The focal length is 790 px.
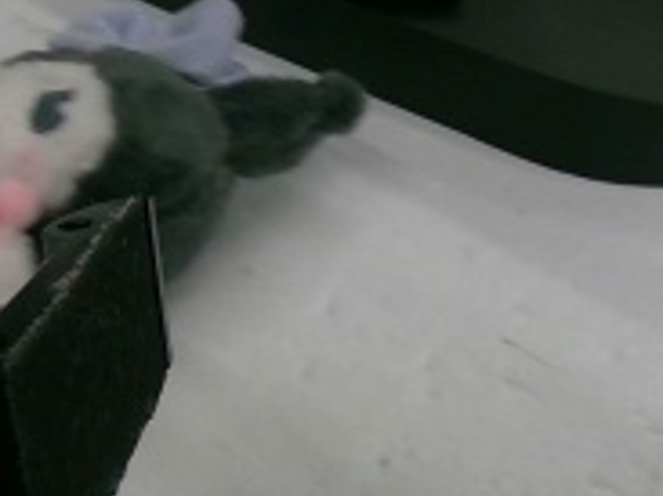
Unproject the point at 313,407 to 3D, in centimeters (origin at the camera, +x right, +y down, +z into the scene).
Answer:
(-0.4, 3.6, 17.6)

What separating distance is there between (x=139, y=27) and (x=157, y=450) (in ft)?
0.334

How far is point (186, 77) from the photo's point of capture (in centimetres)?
18.2

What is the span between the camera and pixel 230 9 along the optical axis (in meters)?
0.189

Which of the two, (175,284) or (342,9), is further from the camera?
(342,9)

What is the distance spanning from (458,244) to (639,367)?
55mm

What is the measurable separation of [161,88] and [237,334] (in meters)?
0.059

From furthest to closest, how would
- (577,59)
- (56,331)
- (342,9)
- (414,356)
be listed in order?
(577,59)
(342,9)
(414,356)
(56,331)

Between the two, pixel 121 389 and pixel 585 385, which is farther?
pixel 585 385

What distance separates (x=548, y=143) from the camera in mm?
219

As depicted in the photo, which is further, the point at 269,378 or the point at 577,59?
the point at 577,59

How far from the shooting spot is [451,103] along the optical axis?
0.750 ft

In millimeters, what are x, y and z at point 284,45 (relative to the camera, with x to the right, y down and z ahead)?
(-14, -63, 249)

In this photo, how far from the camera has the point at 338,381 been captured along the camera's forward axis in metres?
0.180

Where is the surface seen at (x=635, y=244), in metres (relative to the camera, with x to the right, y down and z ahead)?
(0.081, -0.001, 0.206)

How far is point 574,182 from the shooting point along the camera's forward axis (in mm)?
221

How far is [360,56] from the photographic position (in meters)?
0.235

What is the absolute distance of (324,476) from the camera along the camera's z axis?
0.165 meters

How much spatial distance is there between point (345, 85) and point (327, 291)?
5.2cm

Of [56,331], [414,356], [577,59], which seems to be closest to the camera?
[56,331]

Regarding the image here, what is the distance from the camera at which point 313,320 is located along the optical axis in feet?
0.627

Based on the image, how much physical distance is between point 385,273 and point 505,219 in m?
0.038

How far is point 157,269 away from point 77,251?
0.019m
